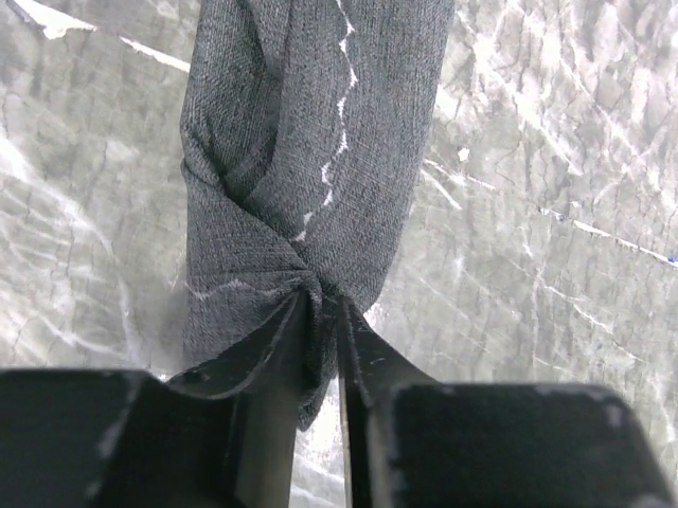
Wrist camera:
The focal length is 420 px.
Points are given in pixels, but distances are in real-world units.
The direct distance between point (546, 121) and point (563, 248) works out to 59 millimeters.
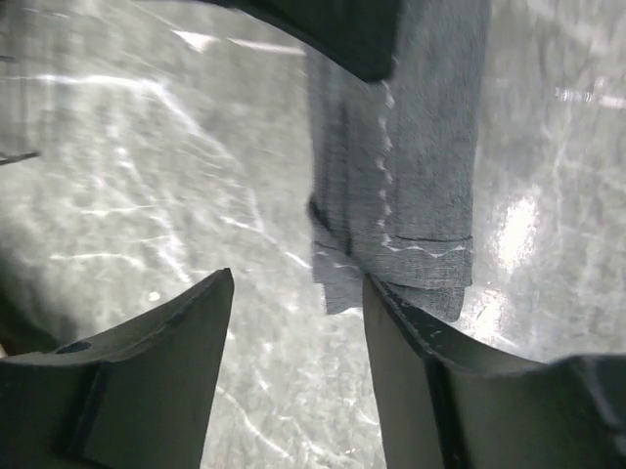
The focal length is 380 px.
The direct distance between point (101, 341) and point (595, 399) works out to 85 millimeters.
